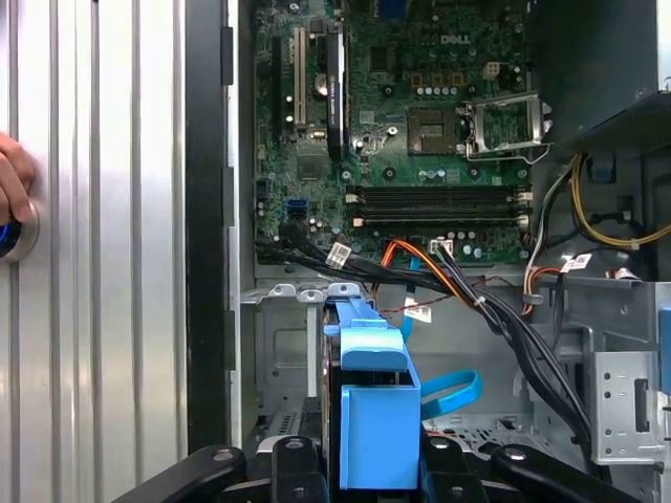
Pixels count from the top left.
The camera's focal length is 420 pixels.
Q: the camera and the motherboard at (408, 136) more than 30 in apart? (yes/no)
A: No
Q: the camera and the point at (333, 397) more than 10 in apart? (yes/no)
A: No
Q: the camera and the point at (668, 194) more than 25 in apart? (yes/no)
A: No
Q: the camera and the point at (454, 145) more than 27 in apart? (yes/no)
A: No
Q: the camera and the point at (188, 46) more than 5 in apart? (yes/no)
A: Yes
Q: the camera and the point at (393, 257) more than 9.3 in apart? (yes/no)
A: Yes
